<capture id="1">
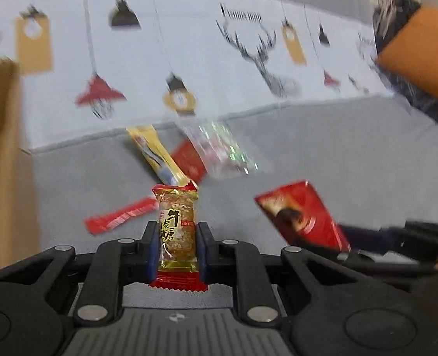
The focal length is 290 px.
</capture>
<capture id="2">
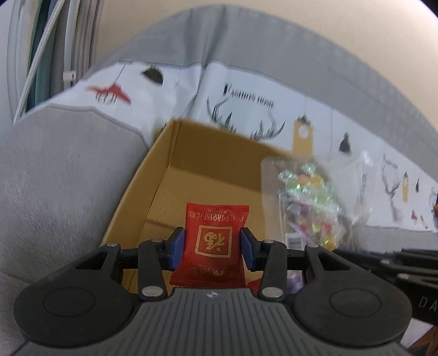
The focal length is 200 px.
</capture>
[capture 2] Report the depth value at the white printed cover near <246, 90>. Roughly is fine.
about 44 centimetres
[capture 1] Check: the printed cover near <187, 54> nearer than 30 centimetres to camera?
no
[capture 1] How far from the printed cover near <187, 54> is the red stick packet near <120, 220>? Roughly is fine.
about 35 centimetres
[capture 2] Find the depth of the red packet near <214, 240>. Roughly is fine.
about 15 centimetres
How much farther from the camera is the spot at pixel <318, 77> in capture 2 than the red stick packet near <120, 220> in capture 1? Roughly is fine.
18 centimetres
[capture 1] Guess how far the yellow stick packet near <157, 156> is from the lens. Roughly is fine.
about 36 centimetres
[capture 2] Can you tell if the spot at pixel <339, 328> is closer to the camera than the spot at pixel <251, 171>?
yes
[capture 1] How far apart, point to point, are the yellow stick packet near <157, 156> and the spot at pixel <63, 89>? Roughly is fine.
about 19 centimetres
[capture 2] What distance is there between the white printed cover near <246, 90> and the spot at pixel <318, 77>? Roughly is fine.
about 25 centimetres
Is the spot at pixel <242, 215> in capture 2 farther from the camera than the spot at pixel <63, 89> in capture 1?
no
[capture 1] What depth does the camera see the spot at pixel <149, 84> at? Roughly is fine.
about 46 centimetres
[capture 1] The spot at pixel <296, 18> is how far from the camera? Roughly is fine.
about 71 centimetres
